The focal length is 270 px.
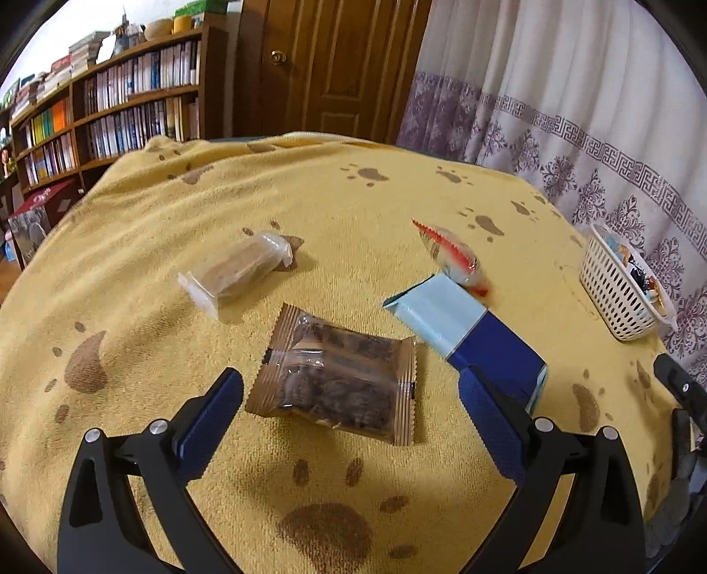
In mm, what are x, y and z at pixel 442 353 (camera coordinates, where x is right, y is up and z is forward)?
(55, -38, 155)

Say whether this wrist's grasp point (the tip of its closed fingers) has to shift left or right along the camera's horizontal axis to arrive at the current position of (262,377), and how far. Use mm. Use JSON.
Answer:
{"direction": "left", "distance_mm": 44}

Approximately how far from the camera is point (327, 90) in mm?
990

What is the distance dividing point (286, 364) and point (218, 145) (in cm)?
31.1

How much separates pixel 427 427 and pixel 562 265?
0.300 metres

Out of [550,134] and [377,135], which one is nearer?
[550,134]

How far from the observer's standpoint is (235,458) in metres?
0.102

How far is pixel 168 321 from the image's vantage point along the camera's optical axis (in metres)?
0.138

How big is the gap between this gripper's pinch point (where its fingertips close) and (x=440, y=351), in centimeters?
6.0

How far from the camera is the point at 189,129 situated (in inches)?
33.50

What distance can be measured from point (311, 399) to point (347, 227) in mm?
163

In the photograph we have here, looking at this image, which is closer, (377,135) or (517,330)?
(517,330)

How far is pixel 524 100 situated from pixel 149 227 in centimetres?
84.1

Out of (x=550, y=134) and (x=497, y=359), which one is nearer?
(x=497, y=359)

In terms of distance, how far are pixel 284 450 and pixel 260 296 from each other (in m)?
0.098

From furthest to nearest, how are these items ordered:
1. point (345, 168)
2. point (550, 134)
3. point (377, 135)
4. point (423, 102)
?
point (377, 135)
point (423, 102)
point (550, 134)
point (345, 168)

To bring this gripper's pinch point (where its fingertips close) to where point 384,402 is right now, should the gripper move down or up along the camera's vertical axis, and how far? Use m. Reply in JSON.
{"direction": "down", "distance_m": 0.019}

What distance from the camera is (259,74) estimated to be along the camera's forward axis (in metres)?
0.882

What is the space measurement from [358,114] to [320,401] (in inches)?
51.78

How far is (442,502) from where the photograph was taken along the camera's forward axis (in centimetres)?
9.9

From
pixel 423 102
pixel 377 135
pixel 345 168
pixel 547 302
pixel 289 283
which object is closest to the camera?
pixel 289 283

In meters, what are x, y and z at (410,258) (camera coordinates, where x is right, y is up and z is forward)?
(0.050, 0.027, 0.224)

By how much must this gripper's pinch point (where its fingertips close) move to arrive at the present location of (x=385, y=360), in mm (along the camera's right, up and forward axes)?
(18, -1, 8)

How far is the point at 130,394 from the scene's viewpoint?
10.2 cm

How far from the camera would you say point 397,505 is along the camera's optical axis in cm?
9.8

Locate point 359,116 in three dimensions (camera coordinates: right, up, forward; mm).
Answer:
(38, 826, 1097)

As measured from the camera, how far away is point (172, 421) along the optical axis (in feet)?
0.218
